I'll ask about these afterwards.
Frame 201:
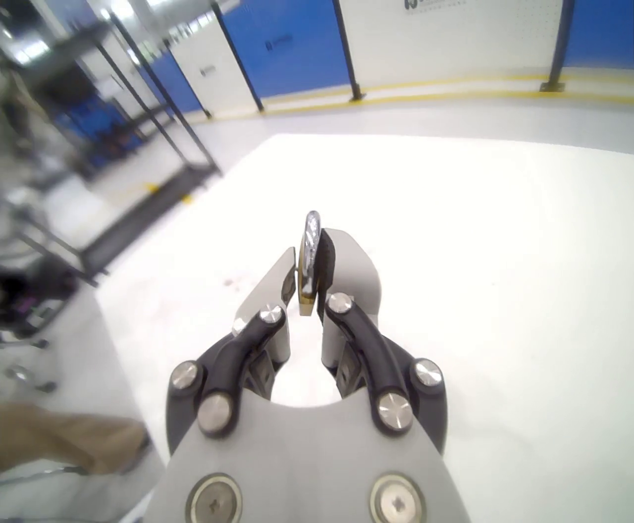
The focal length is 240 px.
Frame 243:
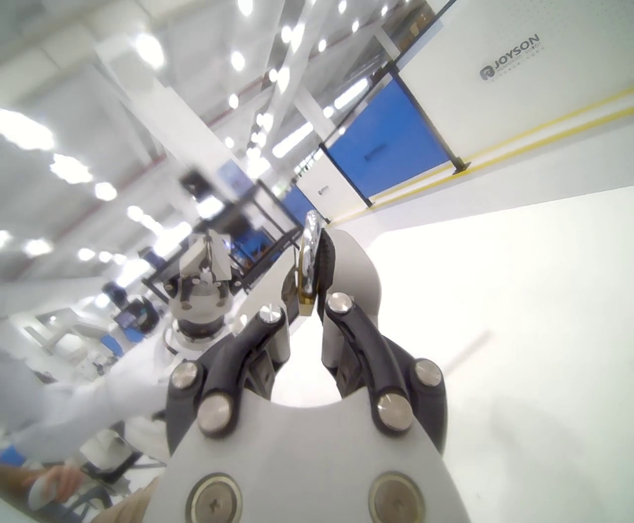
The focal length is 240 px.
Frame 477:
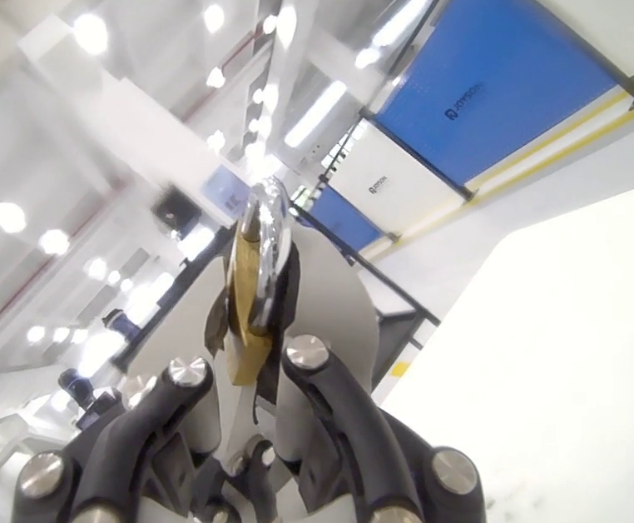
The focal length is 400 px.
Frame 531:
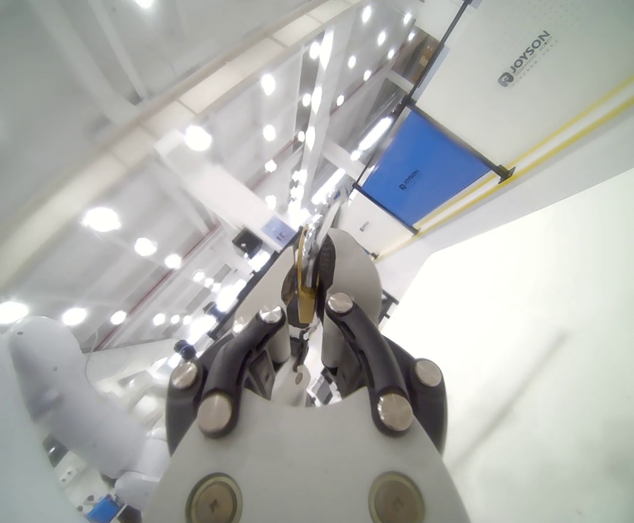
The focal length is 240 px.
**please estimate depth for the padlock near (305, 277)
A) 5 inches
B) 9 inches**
A)

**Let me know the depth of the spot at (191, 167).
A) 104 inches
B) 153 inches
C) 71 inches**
A)

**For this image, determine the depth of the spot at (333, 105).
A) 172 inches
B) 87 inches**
A)

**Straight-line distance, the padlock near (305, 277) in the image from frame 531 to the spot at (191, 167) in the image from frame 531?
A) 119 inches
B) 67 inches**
A)

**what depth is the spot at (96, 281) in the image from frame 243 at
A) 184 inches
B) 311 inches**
A)

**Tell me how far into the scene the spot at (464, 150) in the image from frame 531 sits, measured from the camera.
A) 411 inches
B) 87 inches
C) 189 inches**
B)

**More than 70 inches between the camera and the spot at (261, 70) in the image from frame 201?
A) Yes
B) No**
A)

